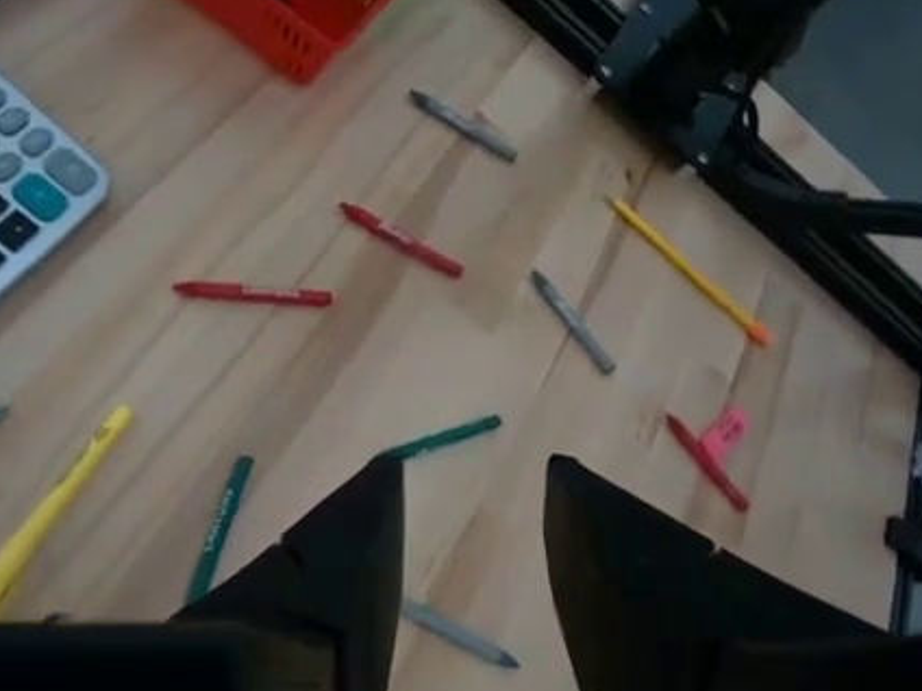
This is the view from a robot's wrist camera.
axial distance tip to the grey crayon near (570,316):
373 millimeters
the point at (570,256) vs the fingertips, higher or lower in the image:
higher
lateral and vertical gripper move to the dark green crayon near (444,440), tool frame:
4 millimeters right, then 122 millimeters down
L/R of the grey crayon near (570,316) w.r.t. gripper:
right
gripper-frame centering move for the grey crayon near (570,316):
93 millimeters right, then 73 millimeters down
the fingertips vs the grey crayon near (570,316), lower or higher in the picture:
lower
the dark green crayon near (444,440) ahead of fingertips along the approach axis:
278 millimeters
